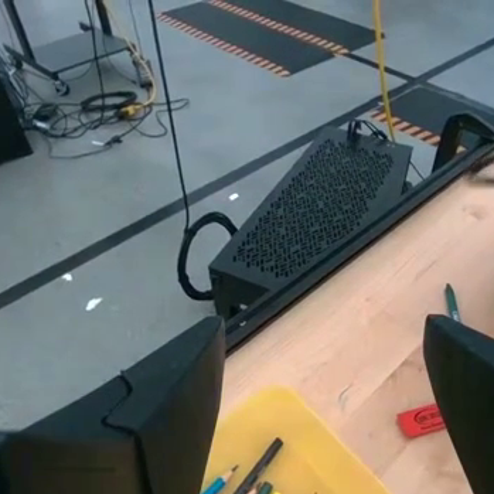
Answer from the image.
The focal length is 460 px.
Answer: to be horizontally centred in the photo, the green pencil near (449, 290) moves left.
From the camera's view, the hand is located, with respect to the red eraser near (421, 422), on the left.
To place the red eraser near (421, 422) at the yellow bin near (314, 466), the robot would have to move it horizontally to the left in the image.
